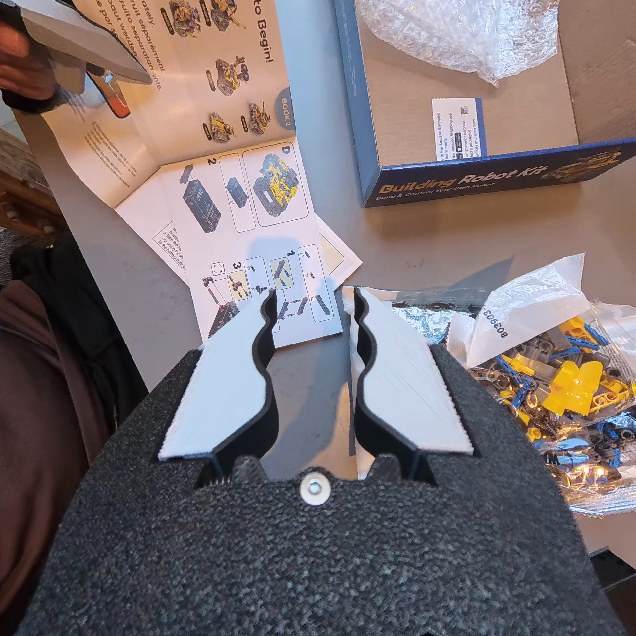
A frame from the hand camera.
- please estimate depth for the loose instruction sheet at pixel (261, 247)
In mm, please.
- Depth: 247 mm.
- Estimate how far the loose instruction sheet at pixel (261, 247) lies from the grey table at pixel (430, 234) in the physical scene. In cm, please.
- Roughly 16.2 cm in a straight line.
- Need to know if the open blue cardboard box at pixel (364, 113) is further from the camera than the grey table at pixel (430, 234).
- no
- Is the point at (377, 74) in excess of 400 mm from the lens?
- no
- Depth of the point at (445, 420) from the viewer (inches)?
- I'd say 2.7 in.
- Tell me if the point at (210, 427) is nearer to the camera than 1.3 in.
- no
